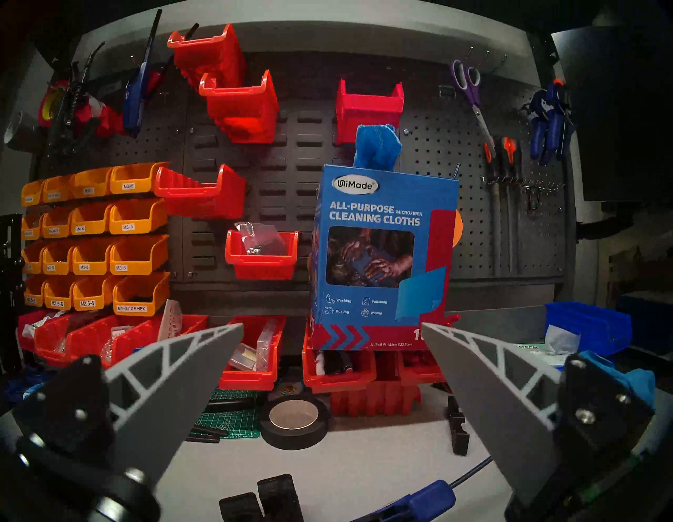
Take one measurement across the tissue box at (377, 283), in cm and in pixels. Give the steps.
Physical size ≈ 23.2 cm
Opposite edges: (371, 349), (389, 172)
Apparent size = sqrt((389 - 371)^2 + (349 - 172)^2) = 178 px
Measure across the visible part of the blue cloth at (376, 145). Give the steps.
Physical size ≈ 6.0 cm
Opposite edges: (355, 144), (401, 148)
Apparent size = sqrt((401 - 355)^2 + (148 - 144)^2) = 46 px
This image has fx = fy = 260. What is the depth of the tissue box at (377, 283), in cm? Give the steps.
Depth = focal length * physical size / apparent size = 260 * 23.2 / 178 = 33.9 cm
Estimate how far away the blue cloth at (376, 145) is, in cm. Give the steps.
Depth = focal length * physical size / apparent size = 260 * 6.0 / 46 = 33.9 cm
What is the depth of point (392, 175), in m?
0.314
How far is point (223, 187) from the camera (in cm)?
36.9
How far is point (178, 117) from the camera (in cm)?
49.6
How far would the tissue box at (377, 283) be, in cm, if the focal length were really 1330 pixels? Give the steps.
Depth = focal length * physical size / apparent size = 1330 * 23.2 / 178 = 173.3 cm
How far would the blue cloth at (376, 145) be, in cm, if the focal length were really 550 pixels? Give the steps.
Depth = focal length * physical size / apparent size = 550 * 6.0 / 46 = 71.7 cm
